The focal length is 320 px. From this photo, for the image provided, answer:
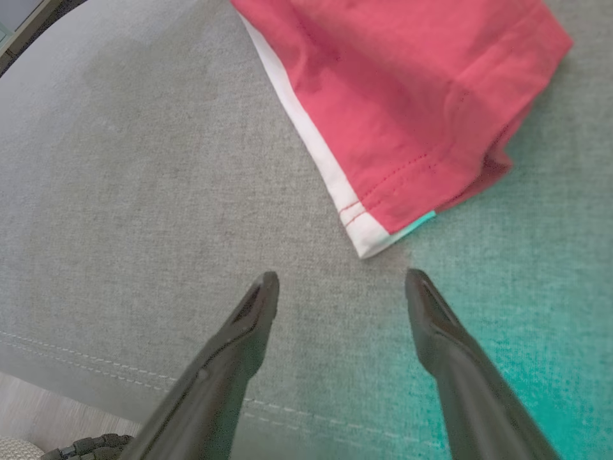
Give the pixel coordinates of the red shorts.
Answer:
[413, 96]

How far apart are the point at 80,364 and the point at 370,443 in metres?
0.15

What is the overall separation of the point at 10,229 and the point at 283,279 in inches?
8.28

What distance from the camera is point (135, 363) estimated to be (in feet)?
0.48

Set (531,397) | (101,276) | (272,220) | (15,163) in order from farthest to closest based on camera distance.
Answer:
(15,163)
(101,276)
(272,220)
(531,397)

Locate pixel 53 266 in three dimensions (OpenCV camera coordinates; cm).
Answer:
(-14.2, 2.1, 18.7)

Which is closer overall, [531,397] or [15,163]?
[531,397]

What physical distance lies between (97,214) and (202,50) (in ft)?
0.36

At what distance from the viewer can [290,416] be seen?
112 millimetres

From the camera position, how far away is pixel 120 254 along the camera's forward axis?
16.6cm

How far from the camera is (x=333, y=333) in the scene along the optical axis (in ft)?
0.36

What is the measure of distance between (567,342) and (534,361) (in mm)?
11

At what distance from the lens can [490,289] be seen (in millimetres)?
92

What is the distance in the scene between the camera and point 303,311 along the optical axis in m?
0.12

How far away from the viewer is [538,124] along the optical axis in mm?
100

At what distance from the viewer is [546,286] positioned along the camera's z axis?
0.282 ft

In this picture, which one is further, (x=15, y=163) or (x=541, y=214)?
(x=15, y=163)

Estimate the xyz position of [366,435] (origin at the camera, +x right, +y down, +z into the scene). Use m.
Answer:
(0.020, 0.069, 0.099)
